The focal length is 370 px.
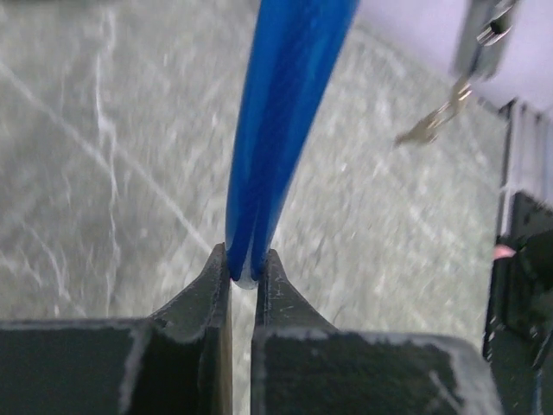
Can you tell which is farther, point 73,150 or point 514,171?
point 514,171

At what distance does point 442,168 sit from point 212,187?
0.303 metres

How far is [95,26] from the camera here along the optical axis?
0.372 meters

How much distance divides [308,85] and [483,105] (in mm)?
599

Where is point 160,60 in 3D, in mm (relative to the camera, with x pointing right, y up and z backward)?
(-121, 152, -384)

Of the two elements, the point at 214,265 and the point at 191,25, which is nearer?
the point at 214,265

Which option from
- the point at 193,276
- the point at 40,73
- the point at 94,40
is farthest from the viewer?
the point at 94,40

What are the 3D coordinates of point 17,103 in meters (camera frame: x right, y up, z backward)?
(-0.222, 0.089, -0.312)

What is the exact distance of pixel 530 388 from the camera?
385 mm

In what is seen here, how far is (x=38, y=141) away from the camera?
305 millimetres

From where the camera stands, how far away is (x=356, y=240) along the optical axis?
1.256 feet

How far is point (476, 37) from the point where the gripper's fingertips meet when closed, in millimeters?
166

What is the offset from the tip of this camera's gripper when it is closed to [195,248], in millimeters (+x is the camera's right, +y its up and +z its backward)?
(-59, -17, -169)

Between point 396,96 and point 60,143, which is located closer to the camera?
point 60,143

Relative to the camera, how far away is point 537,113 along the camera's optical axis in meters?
0.616

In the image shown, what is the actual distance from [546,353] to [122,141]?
483 millimetres

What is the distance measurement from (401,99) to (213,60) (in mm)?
254

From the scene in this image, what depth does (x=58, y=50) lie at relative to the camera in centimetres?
34.6

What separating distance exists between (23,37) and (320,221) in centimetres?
33.0

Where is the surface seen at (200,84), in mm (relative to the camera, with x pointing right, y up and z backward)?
(-80, 130, -391)

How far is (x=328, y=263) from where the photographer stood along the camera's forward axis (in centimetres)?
36.0

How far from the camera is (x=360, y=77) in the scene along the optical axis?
1.611 feet

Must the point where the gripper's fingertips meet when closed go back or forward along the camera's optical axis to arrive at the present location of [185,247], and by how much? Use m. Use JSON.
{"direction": "forward", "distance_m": 0.166}

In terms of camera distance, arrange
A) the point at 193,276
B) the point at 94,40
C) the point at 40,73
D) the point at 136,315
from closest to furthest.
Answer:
1. the point at 136,315
2. the point at 193,276
3. the point at 40,73
4. the point at 94,40

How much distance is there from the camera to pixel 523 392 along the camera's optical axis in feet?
1.249

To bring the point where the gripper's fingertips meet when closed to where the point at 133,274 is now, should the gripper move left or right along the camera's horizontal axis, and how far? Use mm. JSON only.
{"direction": "left", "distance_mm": 103}
